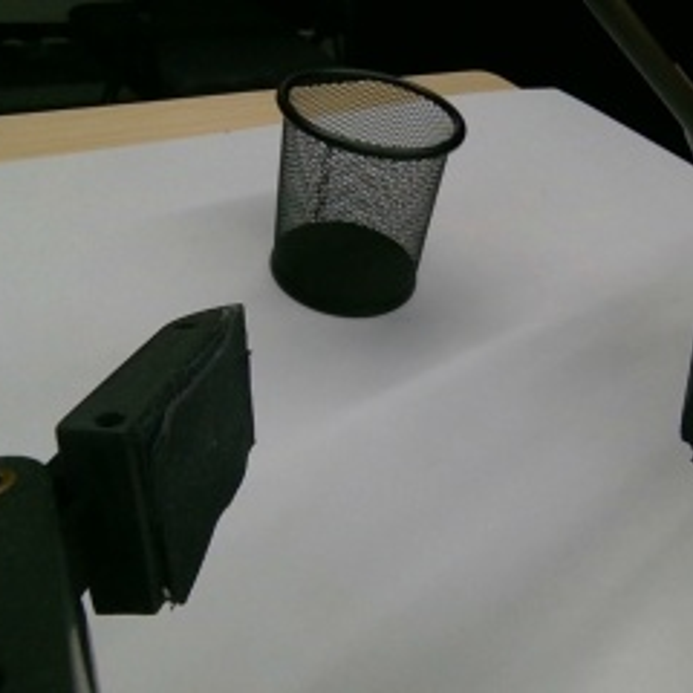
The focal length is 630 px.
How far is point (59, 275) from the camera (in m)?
0.309
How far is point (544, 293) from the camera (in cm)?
39.2
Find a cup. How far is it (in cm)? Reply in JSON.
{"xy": [339, 267], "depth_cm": 31.3}
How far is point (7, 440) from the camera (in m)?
0.238
